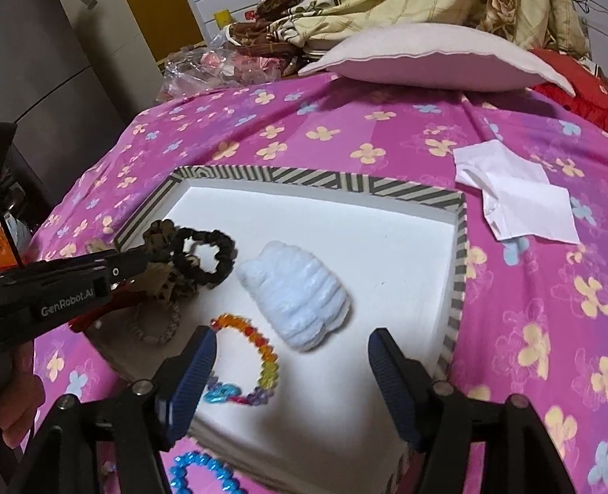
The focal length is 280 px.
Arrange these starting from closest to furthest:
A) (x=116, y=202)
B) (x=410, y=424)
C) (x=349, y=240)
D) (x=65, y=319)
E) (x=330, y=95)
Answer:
(x=410, y=424), (x=65, y=319), (x=349, y=240), (x=116, y=202), (x=330, y=95)

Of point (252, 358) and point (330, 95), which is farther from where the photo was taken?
point (330, 95)

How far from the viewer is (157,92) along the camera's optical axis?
4.147ft

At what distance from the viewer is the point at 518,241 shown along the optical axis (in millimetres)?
186

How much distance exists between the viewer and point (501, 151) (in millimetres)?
240

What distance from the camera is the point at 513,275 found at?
6.95 inches

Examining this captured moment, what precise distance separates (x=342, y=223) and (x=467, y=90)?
1.198 ft

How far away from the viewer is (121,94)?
125.9 centimetres

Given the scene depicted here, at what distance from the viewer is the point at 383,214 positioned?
0.788ft

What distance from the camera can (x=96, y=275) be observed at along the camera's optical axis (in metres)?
0.108

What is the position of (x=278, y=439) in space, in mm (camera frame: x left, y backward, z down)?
(15, -145, 119)

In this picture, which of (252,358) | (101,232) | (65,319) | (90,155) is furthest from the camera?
(90,155)

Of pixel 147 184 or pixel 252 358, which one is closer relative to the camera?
pixel 252 358

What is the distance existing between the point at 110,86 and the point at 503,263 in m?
1.939

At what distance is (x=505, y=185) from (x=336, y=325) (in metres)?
0.200

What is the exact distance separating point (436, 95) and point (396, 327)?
40.6 cm

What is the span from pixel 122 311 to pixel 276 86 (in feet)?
1.791

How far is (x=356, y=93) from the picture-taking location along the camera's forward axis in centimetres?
42.9

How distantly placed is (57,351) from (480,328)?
17.05 inches

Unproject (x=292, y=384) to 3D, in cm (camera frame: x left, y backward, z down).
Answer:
(0.7, -16.8, 8.9)

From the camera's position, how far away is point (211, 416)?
0.528 ft

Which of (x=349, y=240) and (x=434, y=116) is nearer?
(x=349, y=240)

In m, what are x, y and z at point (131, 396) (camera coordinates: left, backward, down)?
(0.052, -0.065, 0.045)
